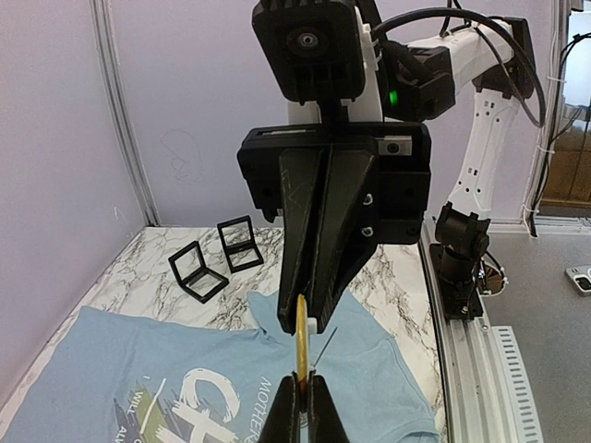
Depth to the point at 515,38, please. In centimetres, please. Approx. 28.7 centimetres
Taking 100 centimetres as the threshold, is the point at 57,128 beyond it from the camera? No
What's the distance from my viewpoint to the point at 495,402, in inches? Approx. 12.4 inches
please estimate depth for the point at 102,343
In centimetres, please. Approx. 45.5 centimetres
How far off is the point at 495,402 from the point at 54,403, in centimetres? Approx. 66.6 centimetres
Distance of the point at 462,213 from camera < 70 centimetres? Yes
